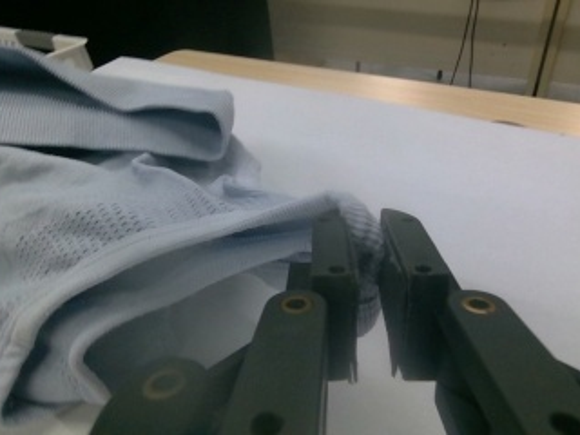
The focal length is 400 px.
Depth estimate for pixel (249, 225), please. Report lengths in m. 0.129 metres.
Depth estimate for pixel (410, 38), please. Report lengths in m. 1.374 metres.
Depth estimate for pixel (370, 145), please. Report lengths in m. 0.328 metres.
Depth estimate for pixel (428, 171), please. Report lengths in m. 0.290 metres.
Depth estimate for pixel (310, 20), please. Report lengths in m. 1.562 metres.
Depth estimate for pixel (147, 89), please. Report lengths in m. 0.214 metres.
